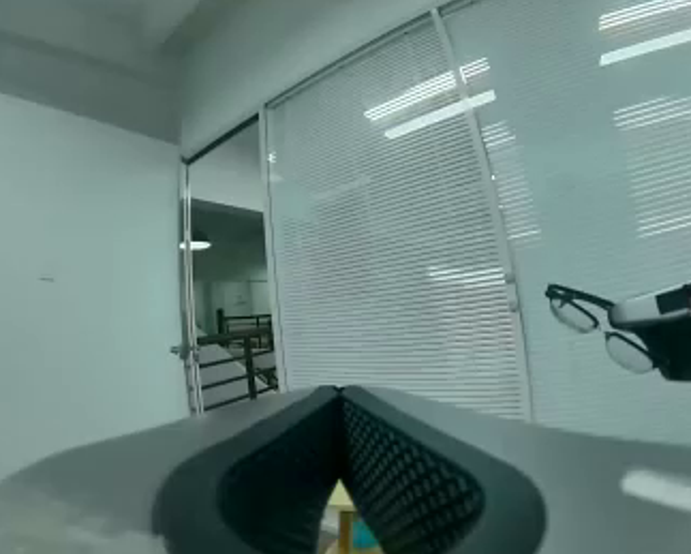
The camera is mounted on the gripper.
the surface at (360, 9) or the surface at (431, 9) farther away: The surface at (360, 9)
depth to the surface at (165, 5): 1.70 m
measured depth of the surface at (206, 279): 5.37 m
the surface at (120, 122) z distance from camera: 1.87 m
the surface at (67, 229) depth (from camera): 1.59 m
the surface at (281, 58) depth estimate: 1.64 m
